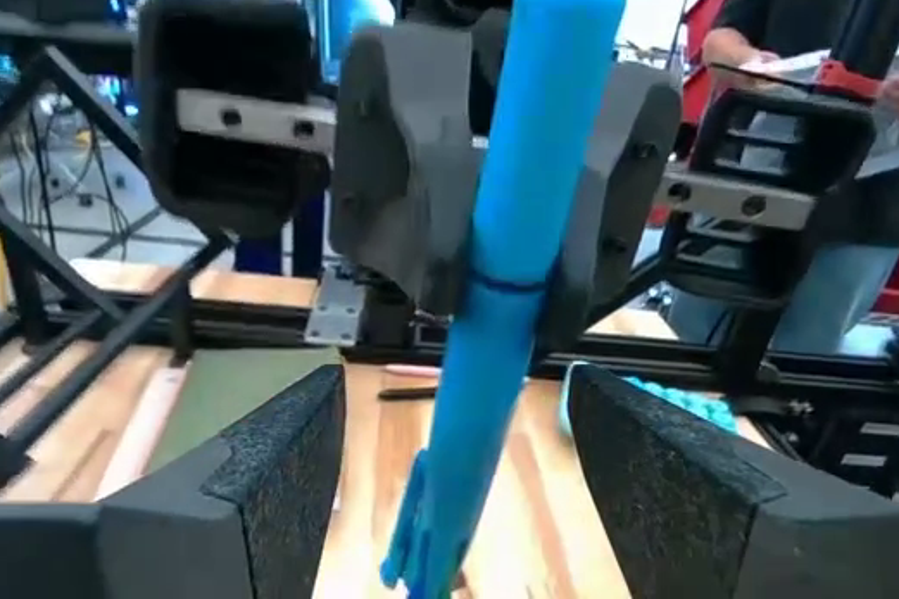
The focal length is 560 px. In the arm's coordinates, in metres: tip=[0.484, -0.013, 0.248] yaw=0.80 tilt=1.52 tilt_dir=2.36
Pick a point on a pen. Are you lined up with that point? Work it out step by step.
Pen: at (520, 237)
Where the gripper would land if it went straight down: (463, 390)
Gap right in the picture: about 0.002 m
Gap up in the picture: about -0.019 m, ignoring height (the point only appears above the landing spot because of the viewpoint)
Picture right, in the arm's axes = (cos(yaw), sin(yaw)) = (cos(0.80), sin(0.80)) = (0.697, 0.717)
Picture up, in the arm's axes = (-sin(yaw), cos(yaw)) = (-0.717, 0.697)
Move = gap right * picture right + gap up * picture up = 0.002 * (0.697, 0.717) + (-0.019) * (-0.717, 0.697) = (0.015, -0.012) m
Target = tip + move = (0.484, -0.013) + (0.015, -0.012) = (0.499, -0.025) m
Distance to move = sqrt(0.015^2 + (-0.012)^2) = 0.019 m
Lined up (within 0.02 m)? 0.019 < 0.02, so yes
